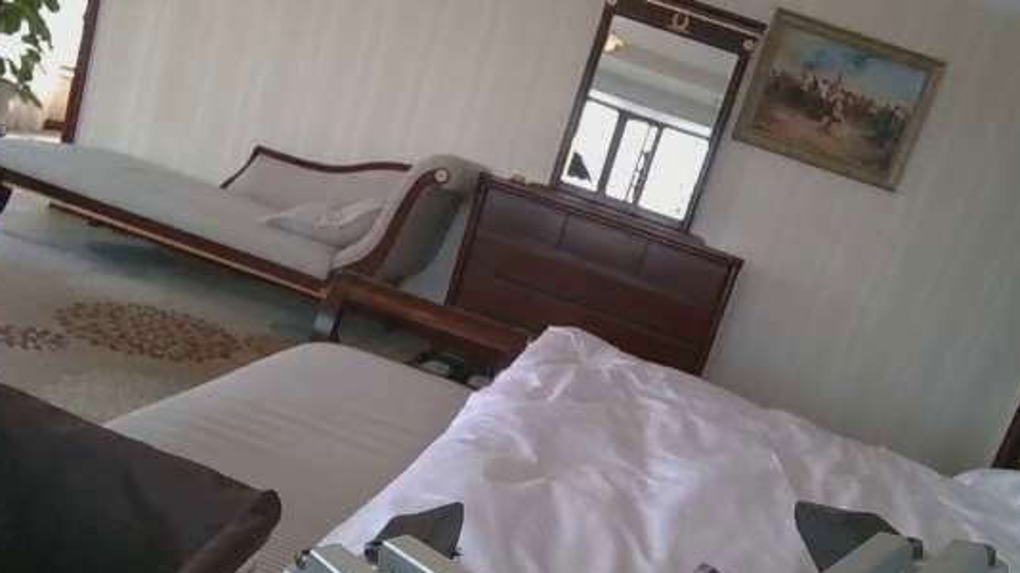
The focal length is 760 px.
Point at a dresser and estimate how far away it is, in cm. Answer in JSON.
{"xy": [551, 258], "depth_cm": 309.0}
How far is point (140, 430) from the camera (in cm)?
101.6
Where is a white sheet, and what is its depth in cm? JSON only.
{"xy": [600, 465], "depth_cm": 94.5}
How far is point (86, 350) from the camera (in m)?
2.213
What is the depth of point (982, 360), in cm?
347.3
